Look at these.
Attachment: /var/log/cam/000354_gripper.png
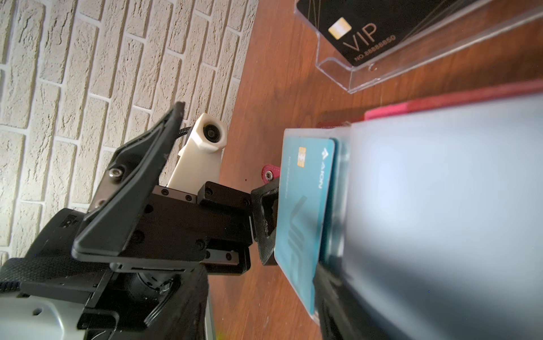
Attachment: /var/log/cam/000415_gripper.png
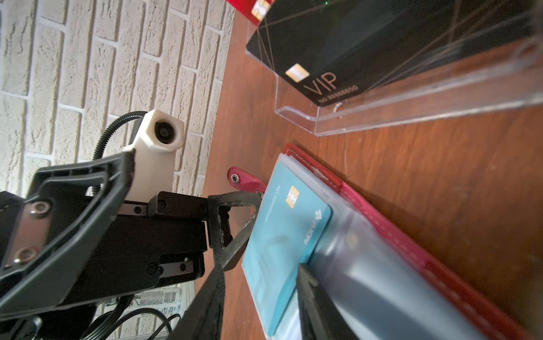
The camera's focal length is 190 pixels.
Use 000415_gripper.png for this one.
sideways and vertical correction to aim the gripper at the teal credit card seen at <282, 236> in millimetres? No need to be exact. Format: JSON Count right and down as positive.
{"right_mm": 14, "down_mm": -4}

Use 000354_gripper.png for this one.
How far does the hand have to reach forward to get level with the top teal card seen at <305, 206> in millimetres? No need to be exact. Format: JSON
{"value_mm": 23}

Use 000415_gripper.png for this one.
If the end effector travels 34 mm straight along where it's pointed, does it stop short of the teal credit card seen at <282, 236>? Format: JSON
{"value": false}

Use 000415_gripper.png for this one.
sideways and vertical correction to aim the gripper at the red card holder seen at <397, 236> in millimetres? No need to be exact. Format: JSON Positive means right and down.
{"right_mm": 49, "down_mm": -37}

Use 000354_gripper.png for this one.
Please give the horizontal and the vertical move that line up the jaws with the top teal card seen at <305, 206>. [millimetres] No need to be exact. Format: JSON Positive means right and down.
{"right_mm": 26, "down_mm": -22}

